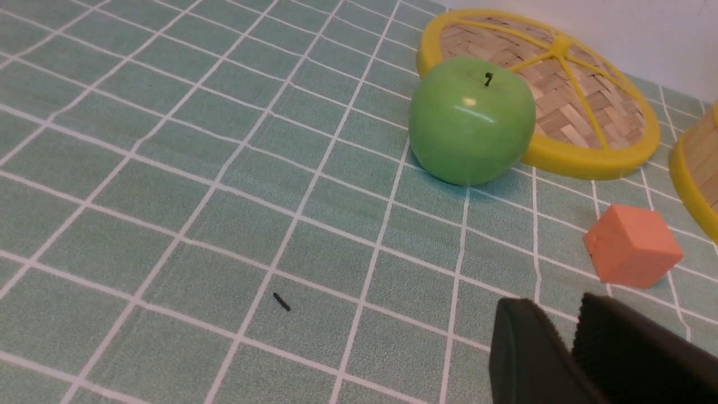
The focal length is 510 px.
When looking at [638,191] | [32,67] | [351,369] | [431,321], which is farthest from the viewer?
[638,191]

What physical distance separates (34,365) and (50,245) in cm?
5.8

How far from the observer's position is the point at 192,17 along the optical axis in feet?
1.27

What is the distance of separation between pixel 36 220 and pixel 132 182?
47 millimetres

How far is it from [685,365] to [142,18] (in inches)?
15.28

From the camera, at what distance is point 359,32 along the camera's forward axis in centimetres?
44.2

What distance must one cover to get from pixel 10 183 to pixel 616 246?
327mm

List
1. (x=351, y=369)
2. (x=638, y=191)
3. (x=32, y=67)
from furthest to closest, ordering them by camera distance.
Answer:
(x=638, y=191), (x=32, y=67), (x=351, y=369)

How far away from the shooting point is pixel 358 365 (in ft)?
0.75

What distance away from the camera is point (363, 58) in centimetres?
41.6

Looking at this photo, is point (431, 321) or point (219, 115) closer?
point (431, 321)

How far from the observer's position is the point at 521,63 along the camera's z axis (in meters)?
0.41

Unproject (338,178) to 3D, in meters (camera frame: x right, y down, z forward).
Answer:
(-0.014, -0.018, 0.310)

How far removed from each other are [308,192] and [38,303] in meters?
0.14

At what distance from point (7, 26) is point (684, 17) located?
570 mm

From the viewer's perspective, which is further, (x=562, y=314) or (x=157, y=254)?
(x=562, y=314)

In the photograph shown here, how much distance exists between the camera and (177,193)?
268 millimetres

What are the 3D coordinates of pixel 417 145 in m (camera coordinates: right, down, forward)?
(0.035, -0.040, 0.319)

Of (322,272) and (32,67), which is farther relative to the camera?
(32,67)

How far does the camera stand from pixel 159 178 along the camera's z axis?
0.27 m

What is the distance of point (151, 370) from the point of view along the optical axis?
8.00 inches

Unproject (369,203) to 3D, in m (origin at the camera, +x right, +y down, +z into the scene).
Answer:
(0.005, -0.003, 0.302)

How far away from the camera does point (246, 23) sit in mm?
401
